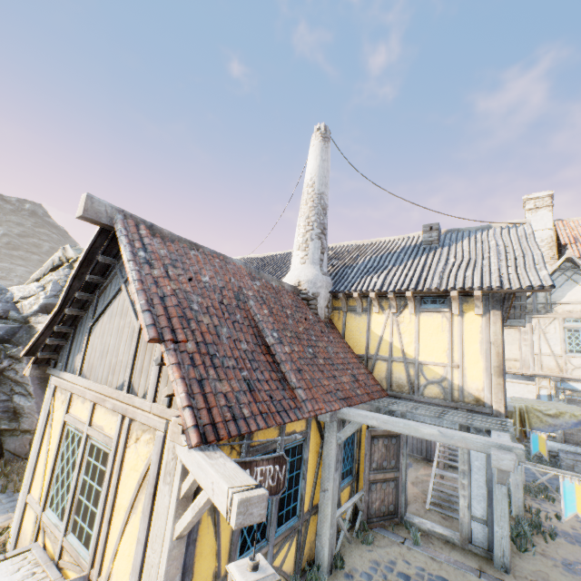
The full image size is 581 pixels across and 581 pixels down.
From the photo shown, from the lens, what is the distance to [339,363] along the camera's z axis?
24.3ft

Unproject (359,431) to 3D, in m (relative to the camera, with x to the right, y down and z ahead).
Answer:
(1.76, 3.63, 7.47)

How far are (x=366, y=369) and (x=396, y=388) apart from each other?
0.93 metres

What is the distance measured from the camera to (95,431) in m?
4.18

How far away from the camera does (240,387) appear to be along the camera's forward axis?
4.00 metres

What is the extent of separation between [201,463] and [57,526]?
11.8 ft

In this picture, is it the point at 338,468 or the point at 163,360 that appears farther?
the point at 338,468

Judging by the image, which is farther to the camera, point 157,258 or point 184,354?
point 157,258

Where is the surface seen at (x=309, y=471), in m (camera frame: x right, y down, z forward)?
(0.35, 3.38, 5.41)

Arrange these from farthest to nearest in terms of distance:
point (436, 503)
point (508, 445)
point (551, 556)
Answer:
point (436, 503)
point (551, 556)
point (508, 445)

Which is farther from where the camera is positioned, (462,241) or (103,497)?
(462,241)

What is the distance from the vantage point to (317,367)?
6.46m

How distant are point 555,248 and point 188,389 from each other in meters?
21.5

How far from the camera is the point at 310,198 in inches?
391

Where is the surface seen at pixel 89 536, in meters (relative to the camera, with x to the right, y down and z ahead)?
(-2.61, 3.19, 3.77)

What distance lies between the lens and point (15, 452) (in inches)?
316

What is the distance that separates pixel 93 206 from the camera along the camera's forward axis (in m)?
4.33

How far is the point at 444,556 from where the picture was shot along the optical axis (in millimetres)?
6156

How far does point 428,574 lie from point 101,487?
6.19 m

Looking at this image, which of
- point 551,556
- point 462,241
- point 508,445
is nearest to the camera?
point 508,445

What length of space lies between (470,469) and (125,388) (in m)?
7.61

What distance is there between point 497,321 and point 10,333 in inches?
547

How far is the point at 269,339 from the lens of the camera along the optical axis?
536 centimetres
